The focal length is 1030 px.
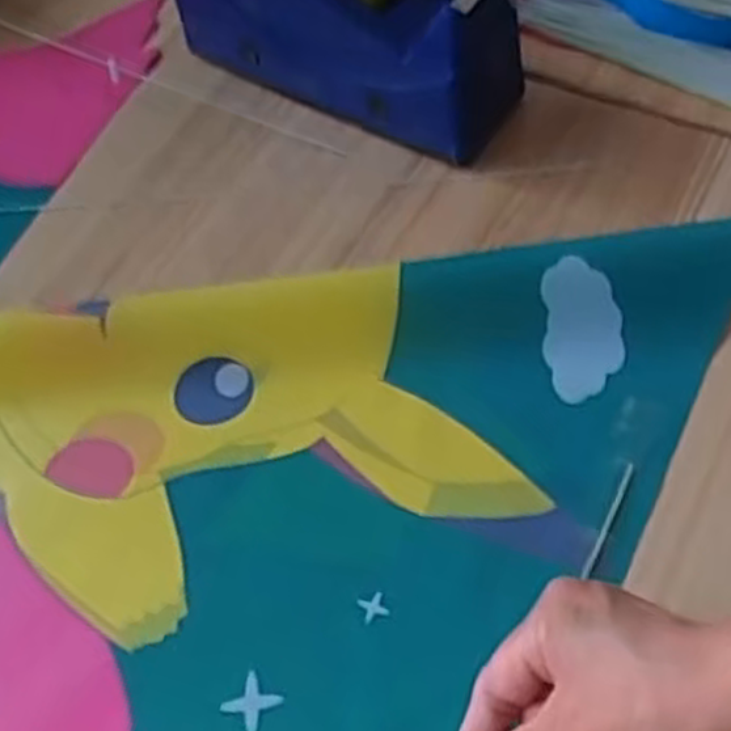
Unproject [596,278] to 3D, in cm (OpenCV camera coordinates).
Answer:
(11.2, -4.2, 48.7)

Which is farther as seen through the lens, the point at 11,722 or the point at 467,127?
the point at 467,127

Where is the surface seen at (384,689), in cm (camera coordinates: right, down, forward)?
(0.9, 12.9, 42.3)

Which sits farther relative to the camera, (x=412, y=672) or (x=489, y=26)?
(x=489, y=26)

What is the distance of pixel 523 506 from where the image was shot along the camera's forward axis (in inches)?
17.96

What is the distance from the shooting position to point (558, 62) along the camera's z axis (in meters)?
0.596

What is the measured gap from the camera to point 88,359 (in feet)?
1.674

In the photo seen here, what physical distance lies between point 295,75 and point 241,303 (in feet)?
0.524

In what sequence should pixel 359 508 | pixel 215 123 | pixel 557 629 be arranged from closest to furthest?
pixel 557 629, pixel 359 508, pixel 215 123

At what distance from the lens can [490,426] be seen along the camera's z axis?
47.8cm

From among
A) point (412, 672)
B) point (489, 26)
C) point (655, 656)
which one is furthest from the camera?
point (489, 26)

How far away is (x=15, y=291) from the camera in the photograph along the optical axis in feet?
1.928

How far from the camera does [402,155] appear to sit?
58.0cm

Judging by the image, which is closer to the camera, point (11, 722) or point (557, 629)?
point (557, 629)

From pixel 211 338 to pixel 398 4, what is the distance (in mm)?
195

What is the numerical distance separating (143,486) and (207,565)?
0.171 feet

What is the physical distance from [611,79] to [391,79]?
142 millimetres

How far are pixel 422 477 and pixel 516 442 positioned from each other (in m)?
0.046

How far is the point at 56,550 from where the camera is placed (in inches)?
18.72

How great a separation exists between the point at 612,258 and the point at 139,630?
0.888 feet

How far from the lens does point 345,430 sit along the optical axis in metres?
0.487

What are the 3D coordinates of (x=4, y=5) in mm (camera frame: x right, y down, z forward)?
(-245, -246, 713)

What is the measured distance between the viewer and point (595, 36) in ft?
1.962
